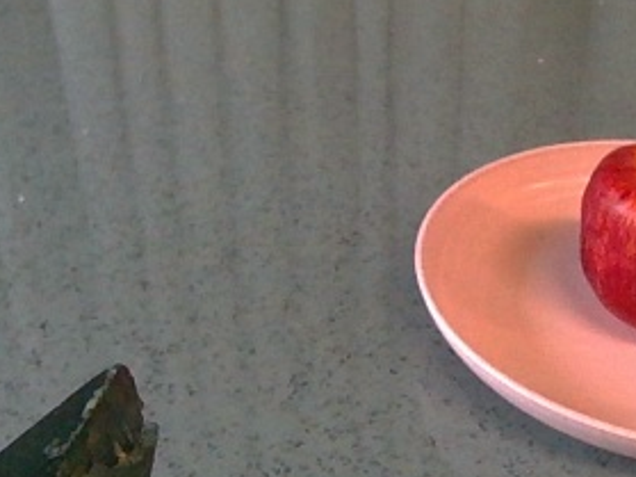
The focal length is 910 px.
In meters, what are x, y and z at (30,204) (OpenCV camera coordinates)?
(-0.133, -0.017, 0.442)

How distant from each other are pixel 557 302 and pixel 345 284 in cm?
8.6

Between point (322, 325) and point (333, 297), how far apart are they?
17 mm

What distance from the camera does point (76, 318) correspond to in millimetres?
365

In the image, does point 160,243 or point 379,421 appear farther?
point 160,243

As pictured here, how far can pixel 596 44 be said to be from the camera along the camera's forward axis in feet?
1.971

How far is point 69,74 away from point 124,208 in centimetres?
17.8

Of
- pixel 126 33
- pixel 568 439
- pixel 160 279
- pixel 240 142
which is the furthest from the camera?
pixel 126 33

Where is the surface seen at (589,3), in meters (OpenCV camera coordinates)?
(0.209, -0.181, 0.676)

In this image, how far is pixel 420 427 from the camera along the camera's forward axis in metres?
0.304

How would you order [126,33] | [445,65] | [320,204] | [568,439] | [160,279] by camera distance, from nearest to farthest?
[568,439], [160,279], [320,204], [445,65], [126,33]

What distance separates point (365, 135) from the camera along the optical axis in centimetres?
49.3

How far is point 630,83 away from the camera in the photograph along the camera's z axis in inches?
21.48

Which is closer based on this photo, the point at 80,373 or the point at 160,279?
the point at 80,373

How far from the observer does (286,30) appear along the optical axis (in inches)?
25.05

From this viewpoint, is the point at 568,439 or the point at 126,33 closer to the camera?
the point at 568,439

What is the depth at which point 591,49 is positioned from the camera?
59.7 cm

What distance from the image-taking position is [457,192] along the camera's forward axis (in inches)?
15.04

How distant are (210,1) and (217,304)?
15.17 inches

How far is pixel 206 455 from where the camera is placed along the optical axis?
0.983 feet

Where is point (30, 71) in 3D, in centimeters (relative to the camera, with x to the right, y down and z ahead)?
(-17.6, -10.4, 58.1)

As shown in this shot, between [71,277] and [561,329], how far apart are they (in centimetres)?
20.0

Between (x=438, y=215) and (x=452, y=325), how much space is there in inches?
2.62
